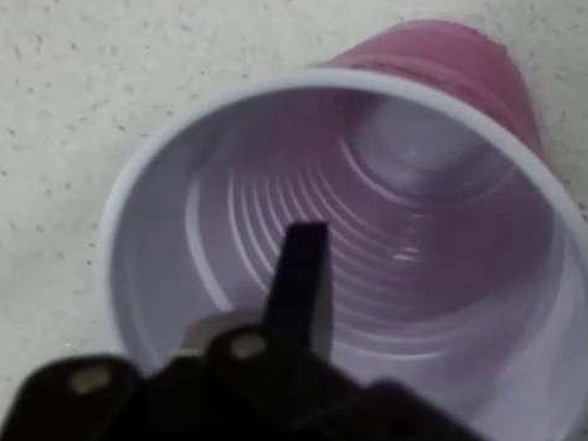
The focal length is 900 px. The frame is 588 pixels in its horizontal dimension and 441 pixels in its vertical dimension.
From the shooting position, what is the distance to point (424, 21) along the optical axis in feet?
0.824

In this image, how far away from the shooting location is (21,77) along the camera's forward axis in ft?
0.969

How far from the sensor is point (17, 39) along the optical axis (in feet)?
0.952

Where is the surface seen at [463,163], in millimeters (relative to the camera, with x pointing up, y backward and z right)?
(15, -239, 46)

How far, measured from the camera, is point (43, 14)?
284 millimetres

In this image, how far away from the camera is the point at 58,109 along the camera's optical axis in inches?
11.70

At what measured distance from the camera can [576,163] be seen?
0.259 metres

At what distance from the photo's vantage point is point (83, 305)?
12.78 inches

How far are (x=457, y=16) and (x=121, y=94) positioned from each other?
0.109 meters

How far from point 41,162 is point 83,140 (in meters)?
0.018

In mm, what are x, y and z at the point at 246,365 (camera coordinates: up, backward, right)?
(-18, -114, -6)

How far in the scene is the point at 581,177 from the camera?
0.260 metres

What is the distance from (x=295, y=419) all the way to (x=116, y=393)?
2.4cm

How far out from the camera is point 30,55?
291 mm

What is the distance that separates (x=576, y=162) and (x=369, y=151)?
6.5 cm

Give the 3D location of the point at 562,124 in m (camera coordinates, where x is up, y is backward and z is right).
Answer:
(0.028, -0.255, 0.079)
